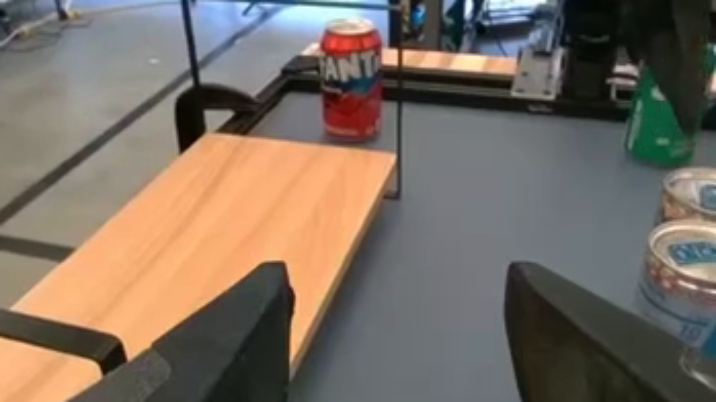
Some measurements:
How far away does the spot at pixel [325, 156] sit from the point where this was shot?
24.4 in

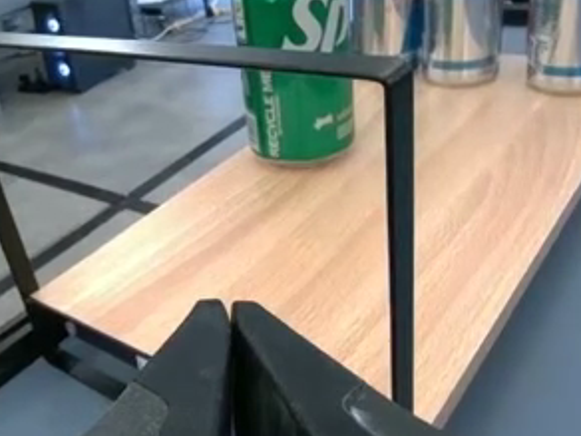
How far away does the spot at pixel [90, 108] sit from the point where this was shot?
115.2 in

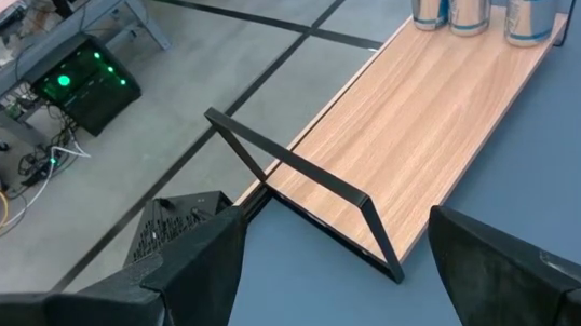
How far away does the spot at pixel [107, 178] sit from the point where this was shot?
72.4 in

